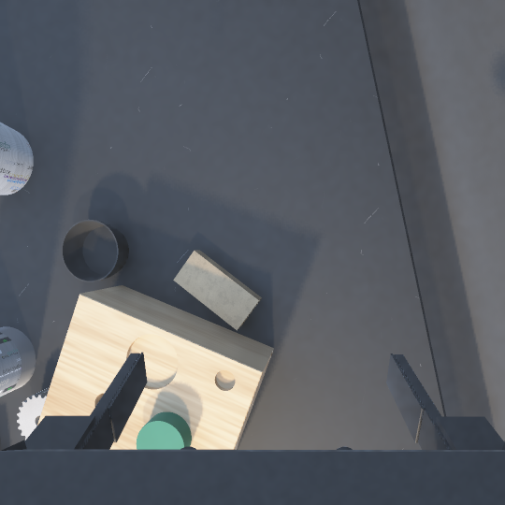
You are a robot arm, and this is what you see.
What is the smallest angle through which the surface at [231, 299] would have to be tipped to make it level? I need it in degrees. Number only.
0
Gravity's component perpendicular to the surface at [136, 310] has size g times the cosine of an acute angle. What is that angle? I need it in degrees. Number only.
90
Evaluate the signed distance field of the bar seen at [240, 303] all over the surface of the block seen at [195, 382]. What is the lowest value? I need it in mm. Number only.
6
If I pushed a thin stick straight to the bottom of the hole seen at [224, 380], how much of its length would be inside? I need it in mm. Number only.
4
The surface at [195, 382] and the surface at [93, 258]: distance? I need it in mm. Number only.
150
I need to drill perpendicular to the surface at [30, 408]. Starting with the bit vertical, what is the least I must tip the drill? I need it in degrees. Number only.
0
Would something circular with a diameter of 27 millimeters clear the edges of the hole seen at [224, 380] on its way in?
nope
